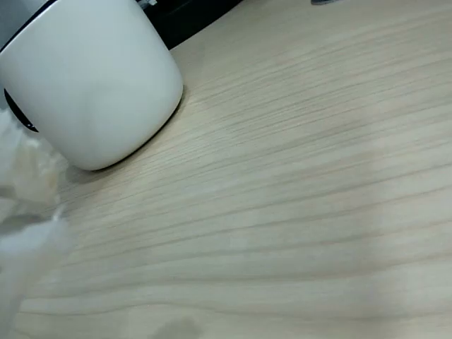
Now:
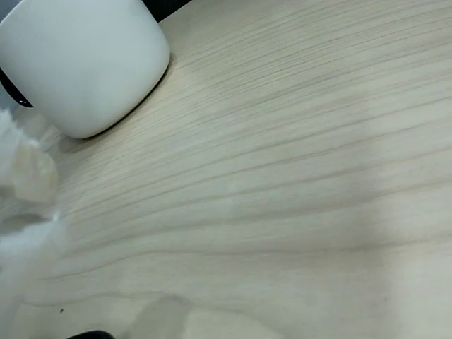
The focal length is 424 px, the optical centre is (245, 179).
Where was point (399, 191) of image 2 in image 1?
[417, 260]
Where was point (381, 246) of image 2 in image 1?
[395, 317]
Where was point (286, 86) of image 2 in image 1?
[304, 135]
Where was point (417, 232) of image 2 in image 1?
[432, 304]
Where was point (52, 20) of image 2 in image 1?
[61, 49]
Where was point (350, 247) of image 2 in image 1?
[364, 317]
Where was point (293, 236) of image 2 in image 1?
[306, 302]
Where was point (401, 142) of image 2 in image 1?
[421, 206]
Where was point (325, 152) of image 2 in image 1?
[343, 213]
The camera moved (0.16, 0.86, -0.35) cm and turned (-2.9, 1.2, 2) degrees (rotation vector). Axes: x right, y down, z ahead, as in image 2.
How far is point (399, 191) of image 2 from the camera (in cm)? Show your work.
Same point in image 1: (417, 260)
Lens distortion: too large to triangulate
Estimated depth ≈ 8.0 cm
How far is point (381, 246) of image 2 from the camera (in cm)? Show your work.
Same point in image 1: (395, 317)
Lens distortion: too large to triangulate
Estimated depth ≈ 7.5 cm
